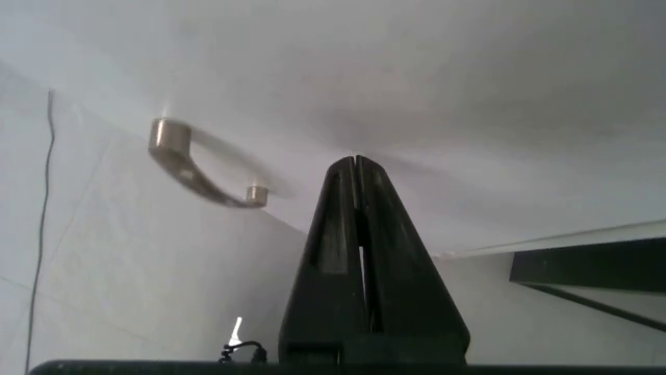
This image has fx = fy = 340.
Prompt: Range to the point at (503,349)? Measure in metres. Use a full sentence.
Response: Along the camera's viewing axis, the point at (503,349) is 0.841 metres out.

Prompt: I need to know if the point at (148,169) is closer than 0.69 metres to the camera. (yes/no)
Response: No

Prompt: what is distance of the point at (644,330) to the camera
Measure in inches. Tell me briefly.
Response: The point at (644,330) sits 32.1 inches from the camera.

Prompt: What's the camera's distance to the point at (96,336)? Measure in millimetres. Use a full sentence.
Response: Seen from the camera, the point at (96,336) lies at a depth of 931 millimetres.

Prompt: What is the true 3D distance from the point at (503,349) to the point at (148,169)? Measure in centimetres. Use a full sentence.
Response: A straight line from the point at (503,349) to the point at (148,169) would be 109.0 centimetres long.

